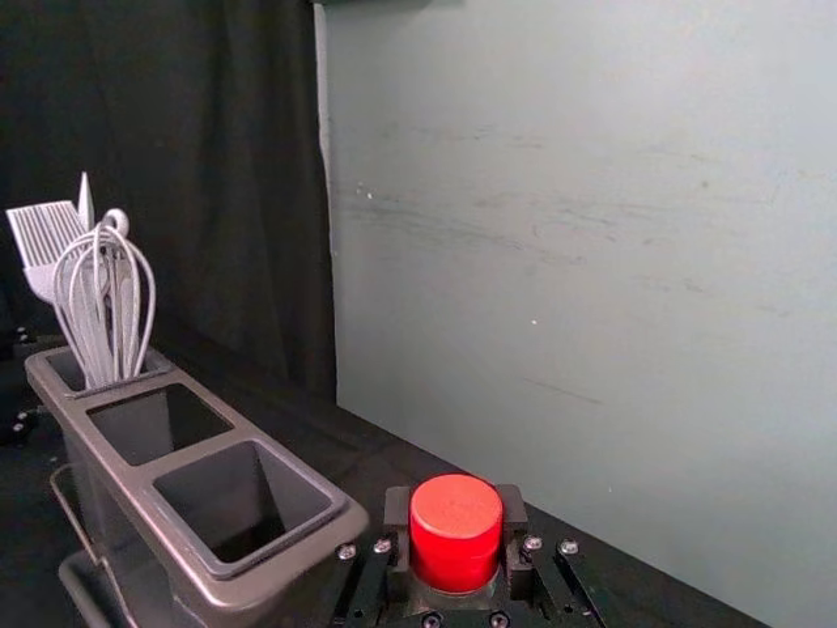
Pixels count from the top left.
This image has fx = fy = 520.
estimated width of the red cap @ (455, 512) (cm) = 2.4
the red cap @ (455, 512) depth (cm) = 13.3
